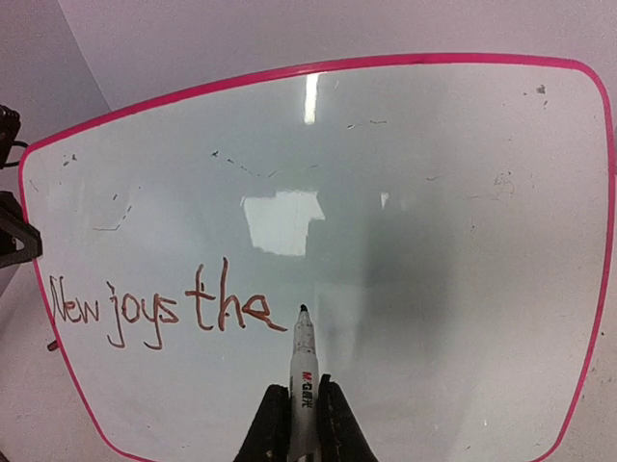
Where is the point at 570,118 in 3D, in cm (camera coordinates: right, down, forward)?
(15.2, -6.5, 13.8)

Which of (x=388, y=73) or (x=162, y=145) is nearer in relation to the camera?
(x=388, y=73)

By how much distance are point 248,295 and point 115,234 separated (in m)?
0.10

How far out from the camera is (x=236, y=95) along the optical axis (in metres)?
0.16

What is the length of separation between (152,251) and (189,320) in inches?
1.91

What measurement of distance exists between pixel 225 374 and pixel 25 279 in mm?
578

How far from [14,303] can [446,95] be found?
28.27 inches

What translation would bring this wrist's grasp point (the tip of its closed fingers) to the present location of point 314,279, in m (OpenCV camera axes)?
(0.005, -0.027, 0.081)

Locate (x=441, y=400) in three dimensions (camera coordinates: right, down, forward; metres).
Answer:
(0.090, 0.108, 0.184)

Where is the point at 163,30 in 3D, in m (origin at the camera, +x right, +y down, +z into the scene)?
(-0.278, -0.409, 0.542)

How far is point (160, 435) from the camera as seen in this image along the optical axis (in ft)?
0.73

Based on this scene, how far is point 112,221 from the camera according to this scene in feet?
0.63

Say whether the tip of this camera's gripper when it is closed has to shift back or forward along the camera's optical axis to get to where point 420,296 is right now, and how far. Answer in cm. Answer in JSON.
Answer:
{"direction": "forward", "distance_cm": 7.7}

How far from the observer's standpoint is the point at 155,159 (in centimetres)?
17.8

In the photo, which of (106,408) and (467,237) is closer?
(467,237)

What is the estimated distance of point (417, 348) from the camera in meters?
0.18

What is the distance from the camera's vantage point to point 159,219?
0.608 ft

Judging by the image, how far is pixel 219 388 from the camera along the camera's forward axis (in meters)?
0.20

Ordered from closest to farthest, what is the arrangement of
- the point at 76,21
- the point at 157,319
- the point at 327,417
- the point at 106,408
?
the point at 327,417, the point at 157,319, the point at 106,408, the point at 76,21

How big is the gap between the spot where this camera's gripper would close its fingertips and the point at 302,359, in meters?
0.01

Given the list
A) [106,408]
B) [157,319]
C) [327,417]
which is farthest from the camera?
[106,408]

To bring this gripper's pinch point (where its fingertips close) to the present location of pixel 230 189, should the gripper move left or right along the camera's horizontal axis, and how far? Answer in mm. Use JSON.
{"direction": "left", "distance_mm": 40}

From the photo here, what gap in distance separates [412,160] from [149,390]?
23.6 cm

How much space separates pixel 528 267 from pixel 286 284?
0.14 meters

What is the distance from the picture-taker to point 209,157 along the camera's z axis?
0.17m

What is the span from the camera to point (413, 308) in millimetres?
172

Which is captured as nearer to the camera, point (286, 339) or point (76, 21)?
point (286, 339)
